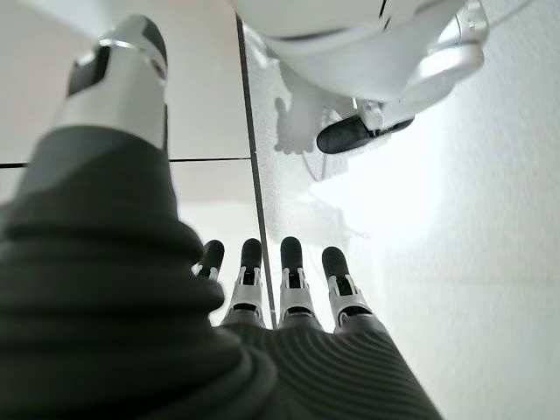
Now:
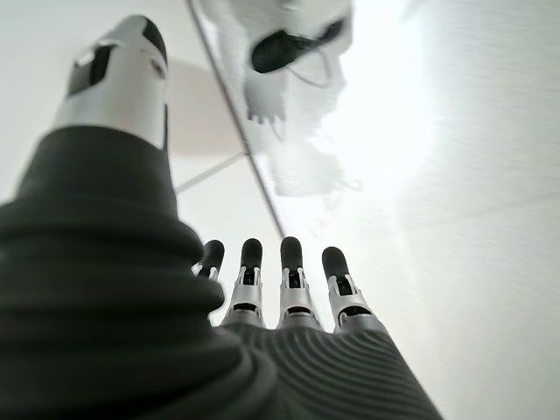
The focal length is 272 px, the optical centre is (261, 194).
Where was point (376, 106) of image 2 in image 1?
[384, 152]
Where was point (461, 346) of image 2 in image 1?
out of view
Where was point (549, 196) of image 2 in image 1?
[535, 282]
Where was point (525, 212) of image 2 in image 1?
[509, 293]
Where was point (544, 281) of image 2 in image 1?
[517, 371]
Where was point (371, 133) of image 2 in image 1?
[373, 176]
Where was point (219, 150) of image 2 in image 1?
[226, 149]
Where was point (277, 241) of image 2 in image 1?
hidden
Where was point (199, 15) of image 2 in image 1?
[243, 33]
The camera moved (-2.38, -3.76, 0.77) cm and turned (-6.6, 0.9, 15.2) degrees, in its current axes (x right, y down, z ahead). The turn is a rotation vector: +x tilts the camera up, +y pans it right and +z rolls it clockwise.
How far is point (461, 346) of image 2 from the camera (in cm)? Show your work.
In image 1: out of view, so can't triangulate
Depth by eye ~ 63.3 cm
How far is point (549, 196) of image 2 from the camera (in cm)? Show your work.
In image 1: (535, 282)
Lens distortion: too large to triangulate
Depth by eye ~ 53.0 cm
